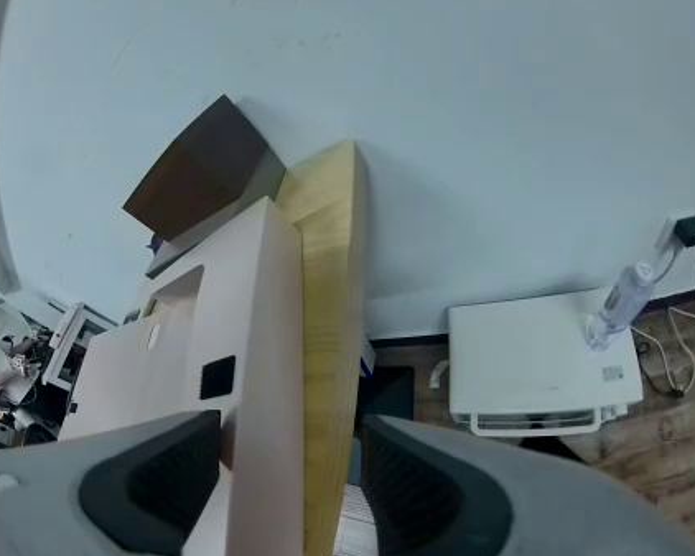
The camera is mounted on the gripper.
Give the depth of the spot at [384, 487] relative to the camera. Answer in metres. Depth: 0.067 m.
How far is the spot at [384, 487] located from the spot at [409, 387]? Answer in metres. Around 0.842 m, point to point.
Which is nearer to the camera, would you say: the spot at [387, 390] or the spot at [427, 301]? Closer: the spot at [427, 301]
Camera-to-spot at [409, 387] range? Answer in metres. 0.824 m or so.
